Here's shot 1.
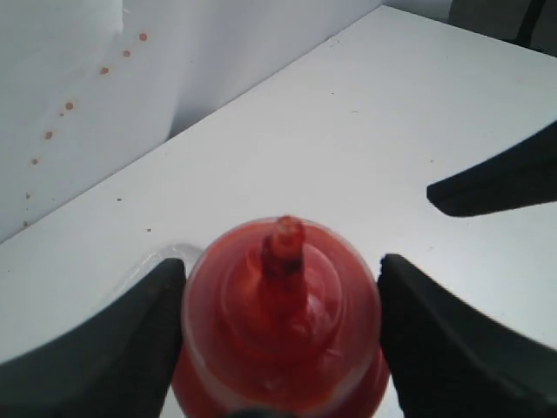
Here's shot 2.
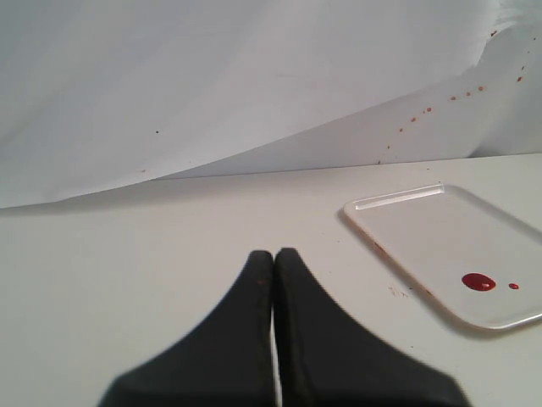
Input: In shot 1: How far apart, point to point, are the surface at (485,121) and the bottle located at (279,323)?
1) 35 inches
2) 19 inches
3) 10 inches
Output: 2
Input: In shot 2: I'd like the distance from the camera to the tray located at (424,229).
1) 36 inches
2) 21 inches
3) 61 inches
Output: 2
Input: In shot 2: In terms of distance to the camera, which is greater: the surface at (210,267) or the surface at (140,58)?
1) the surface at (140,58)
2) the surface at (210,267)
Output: 1
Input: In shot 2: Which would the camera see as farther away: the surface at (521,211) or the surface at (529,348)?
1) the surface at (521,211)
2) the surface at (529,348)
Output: 1
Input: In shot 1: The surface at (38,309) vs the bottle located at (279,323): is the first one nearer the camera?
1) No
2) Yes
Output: 1
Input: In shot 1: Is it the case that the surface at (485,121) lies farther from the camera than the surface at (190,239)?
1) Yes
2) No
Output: 1
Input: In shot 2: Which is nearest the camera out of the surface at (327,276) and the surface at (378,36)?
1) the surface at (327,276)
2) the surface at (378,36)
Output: 1
